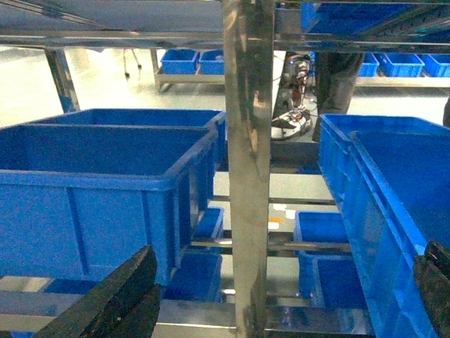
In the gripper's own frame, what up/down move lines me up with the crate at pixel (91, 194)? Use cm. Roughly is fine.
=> 16 centimeters down
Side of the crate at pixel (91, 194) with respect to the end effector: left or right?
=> left
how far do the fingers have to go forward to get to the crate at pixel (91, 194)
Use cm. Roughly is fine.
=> 28 centimeters
